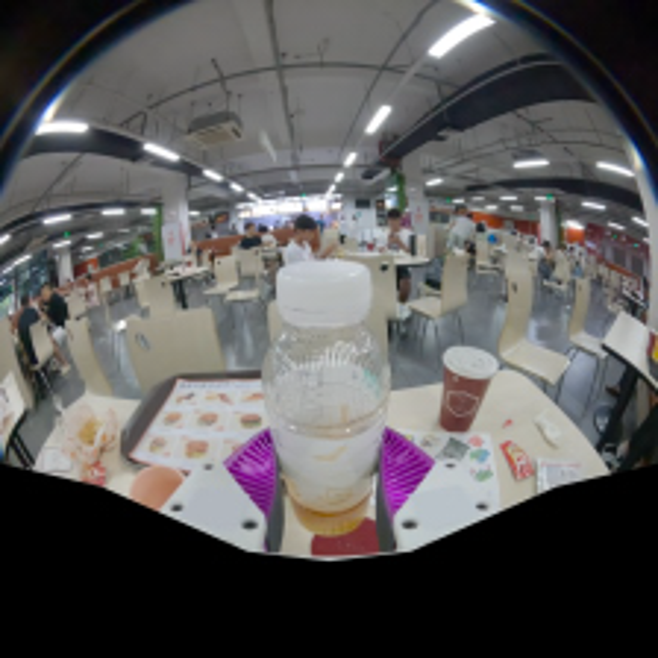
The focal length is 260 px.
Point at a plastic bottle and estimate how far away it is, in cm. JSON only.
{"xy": [324, 377], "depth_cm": 8.6}
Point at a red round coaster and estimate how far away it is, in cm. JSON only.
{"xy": [365, 539], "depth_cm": 21.7}
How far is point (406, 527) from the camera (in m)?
0.061
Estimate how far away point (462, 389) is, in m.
0.327
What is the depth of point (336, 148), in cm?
584.2
